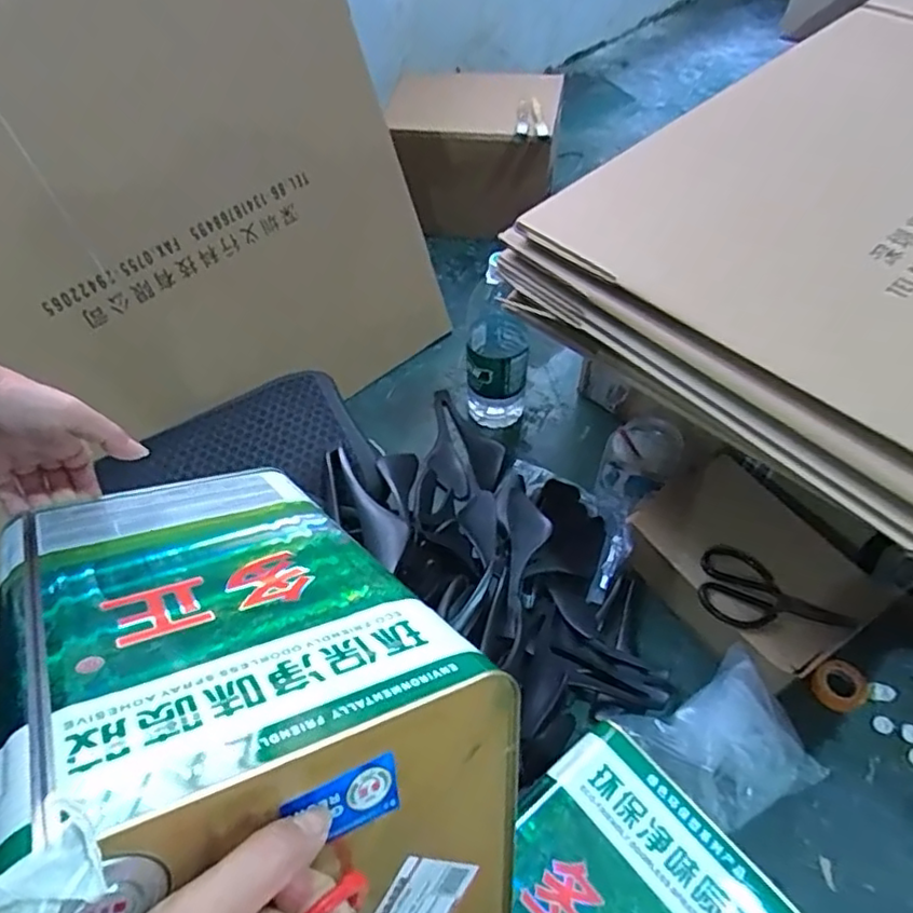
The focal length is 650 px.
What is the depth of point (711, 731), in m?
0.752
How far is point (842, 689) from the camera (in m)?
0.838
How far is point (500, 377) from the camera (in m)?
1.089
